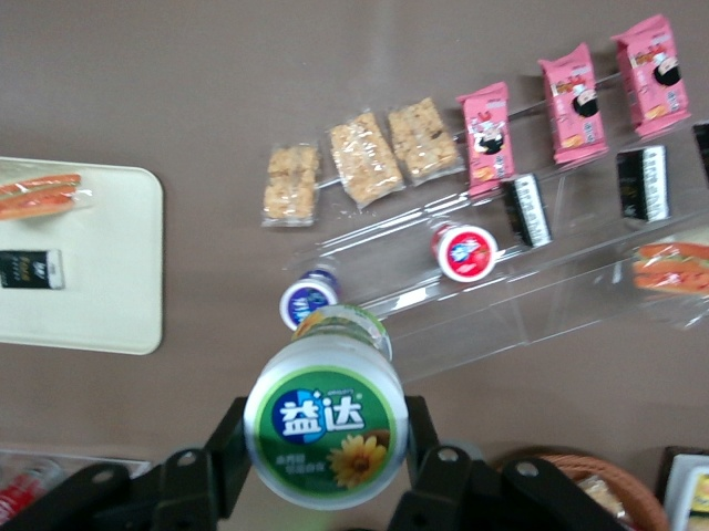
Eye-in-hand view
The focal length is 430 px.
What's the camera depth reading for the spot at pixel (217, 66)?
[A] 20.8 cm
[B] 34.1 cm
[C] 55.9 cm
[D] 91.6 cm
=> C
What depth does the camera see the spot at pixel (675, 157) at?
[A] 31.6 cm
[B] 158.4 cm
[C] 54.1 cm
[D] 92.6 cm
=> C
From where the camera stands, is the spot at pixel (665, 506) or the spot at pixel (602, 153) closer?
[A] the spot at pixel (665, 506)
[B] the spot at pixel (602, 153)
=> B
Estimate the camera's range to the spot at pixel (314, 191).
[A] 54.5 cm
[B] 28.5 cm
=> A
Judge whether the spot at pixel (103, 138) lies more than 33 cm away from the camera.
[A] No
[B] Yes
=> B
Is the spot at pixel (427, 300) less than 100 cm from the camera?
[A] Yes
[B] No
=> A
